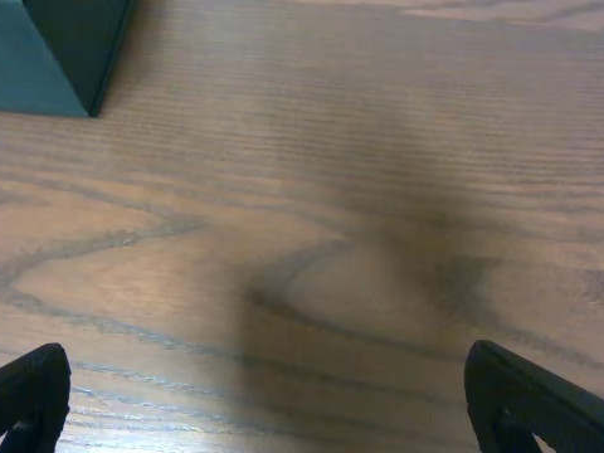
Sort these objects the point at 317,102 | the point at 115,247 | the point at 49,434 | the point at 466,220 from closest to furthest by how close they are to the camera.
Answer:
the point at 49,434 → the point at 115,247 → the point at 466,220 → the point at 317,102

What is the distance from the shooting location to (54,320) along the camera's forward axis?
18.9 cm

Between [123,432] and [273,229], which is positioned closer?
[123,432]

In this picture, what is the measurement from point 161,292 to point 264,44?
17.7 centimetres

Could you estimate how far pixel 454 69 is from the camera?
275 mm

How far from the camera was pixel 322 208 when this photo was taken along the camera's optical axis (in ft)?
0.745

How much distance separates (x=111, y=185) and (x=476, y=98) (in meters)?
0.228

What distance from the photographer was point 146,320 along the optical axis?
0.637ft

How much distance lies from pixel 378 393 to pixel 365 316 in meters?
0.035

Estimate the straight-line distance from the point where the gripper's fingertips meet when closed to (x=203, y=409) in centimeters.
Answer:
10.6

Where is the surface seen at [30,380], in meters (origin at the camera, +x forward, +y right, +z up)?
(0.078, -0.056, -0.032)

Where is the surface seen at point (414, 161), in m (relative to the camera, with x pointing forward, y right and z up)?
(0.244, 0.065, 0.038)

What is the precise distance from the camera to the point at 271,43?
272mm

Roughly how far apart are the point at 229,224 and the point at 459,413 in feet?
0.466

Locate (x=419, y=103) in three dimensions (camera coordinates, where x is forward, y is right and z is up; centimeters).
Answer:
(26.2, 7.2, 7.6)

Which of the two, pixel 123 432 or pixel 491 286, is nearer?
pixel 123 432

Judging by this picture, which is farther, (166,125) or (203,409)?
(166,125)

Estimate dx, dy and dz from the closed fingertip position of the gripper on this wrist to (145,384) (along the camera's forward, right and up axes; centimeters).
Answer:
(8.8, -6.3, -3.9)

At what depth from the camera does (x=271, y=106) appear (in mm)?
252

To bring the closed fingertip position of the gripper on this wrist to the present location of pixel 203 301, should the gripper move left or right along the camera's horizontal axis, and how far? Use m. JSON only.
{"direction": "left", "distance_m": 0.040}

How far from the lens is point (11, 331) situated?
0.185 m

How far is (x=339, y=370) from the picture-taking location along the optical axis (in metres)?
0.195

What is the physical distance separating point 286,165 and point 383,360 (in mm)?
116

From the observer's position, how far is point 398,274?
0.708ft

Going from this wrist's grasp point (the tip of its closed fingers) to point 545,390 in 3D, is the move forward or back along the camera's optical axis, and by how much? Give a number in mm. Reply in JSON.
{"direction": "back", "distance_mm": 20}

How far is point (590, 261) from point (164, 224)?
226 mm

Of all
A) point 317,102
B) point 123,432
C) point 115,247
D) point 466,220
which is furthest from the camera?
point 317,102
